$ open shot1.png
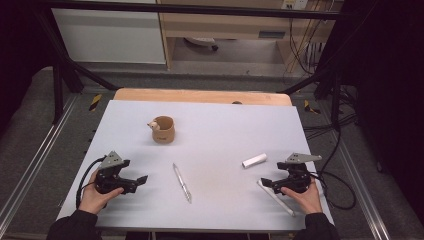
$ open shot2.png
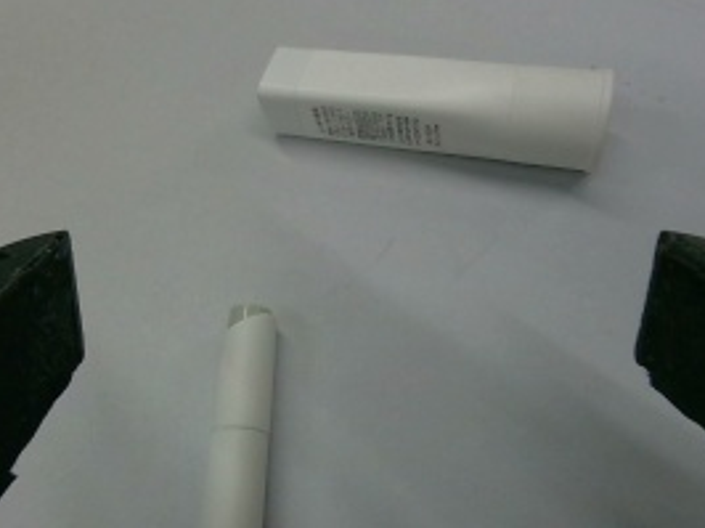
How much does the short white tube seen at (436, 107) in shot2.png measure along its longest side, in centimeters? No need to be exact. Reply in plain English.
Somewhere around 9 centimetres.
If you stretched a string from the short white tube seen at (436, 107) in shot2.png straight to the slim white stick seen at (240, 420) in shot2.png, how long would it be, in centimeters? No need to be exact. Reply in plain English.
Approximately 9 centimetres.
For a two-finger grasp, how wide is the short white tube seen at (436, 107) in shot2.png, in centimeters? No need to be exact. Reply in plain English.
roughly 2 centimetres
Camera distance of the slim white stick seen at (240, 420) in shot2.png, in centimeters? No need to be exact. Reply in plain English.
Around 12 centimetres.
